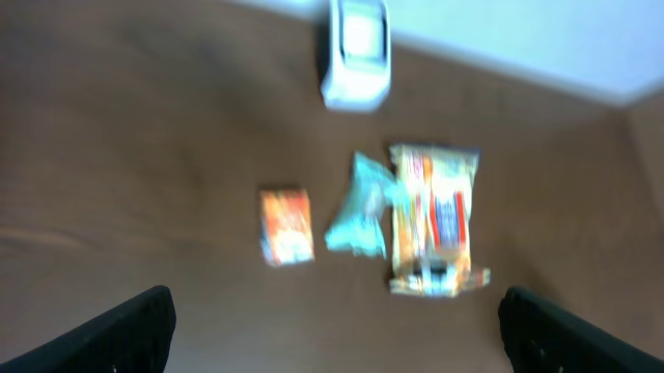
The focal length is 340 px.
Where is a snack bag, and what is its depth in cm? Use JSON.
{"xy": [434, 273], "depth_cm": 40.7}
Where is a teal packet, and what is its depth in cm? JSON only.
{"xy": [354, 233], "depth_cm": 40.1}
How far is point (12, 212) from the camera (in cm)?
30.5
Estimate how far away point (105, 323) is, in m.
0.07
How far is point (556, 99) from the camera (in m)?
0.73
